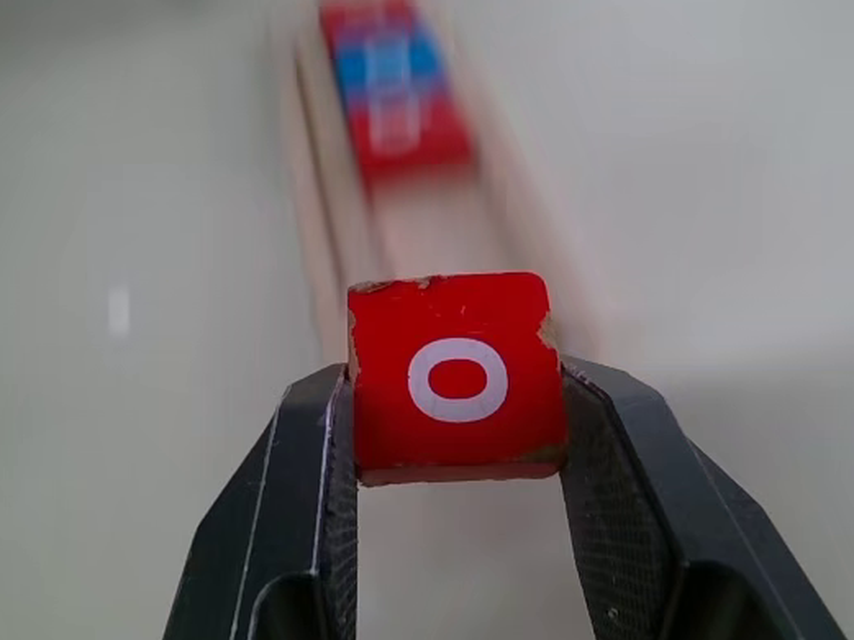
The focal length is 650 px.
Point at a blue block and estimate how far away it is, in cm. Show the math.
Pixel: (389, 61)
Edge pixels: (337, 71), (440, 55)
Size in pixels = sqrt((440 - 337)**2 + (71 - 55)**2) = 104 px
Real size ~ 3.1 cm
Distance = focal length * real size / size in pixels = 650 * 3.1 / 104 = 19.4 cm
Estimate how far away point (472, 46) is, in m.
0.20
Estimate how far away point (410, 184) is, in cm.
17.0
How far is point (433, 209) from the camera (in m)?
0.17
